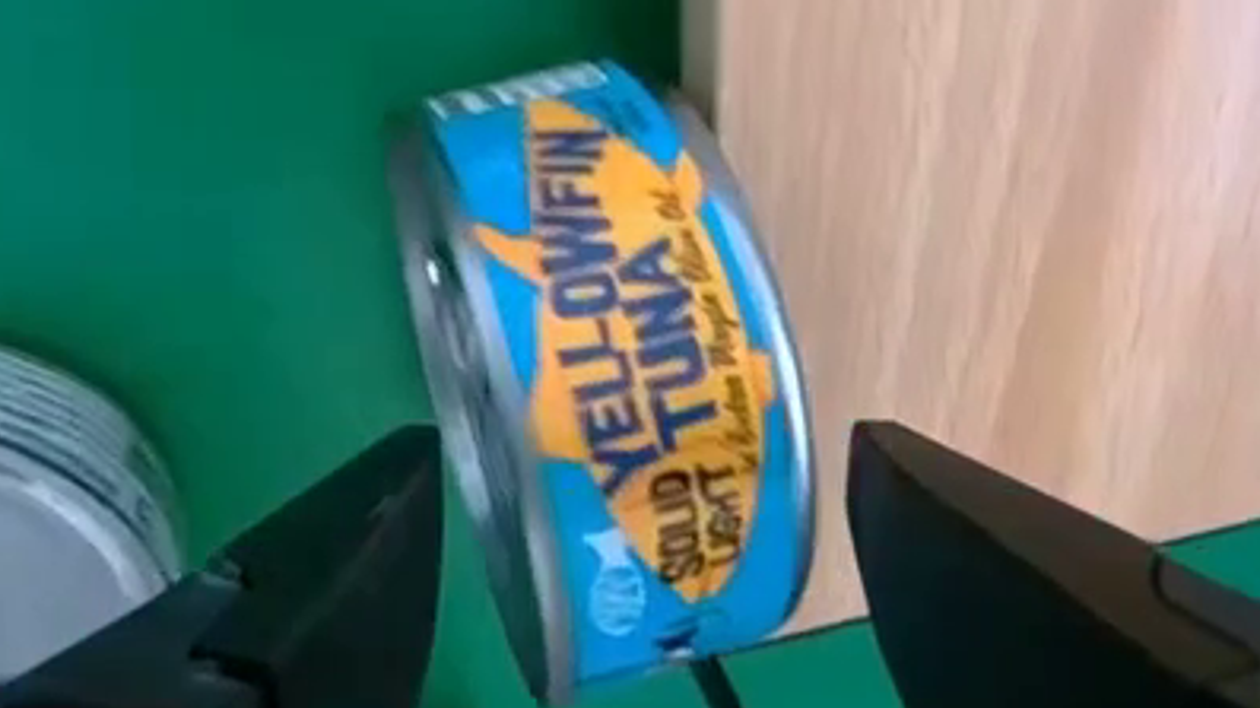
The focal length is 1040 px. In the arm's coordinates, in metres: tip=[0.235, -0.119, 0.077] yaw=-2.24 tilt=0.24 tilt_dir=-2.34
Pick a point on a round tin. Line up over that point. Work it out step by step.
Round tin: pixel (595, 306)
Where the gripper would land: (631, 477)
Offset right in the picture: about -0.002 m
Offset up in the picture: about 0.017 m
Picture right, in the arm's axes = (cos(yaw), sin(yaw)) = (cos(-2.24), sin(-2.24)) = (-0.620, -0.784)
Picture up, in the arm's axes = (-sin(yaw), cos(yaw)) = (0.784, -0.620)
Move = offset right * picture right + offset up * picture up = -0.002 * (-0.620, -0.784) + 0.017 * (0.784, -0.620) = (0.015, -0.009) m
Target = tip + move = (0.235, -0.119) + (0.015, -0.009) = (0.250, -0.128) m
Length of the move = sqrt(0.015^2 + (-0.009)^2) = 0.017 m
Lined up before the move (within 0.02 m)? 0.017 < 0.02, so yes
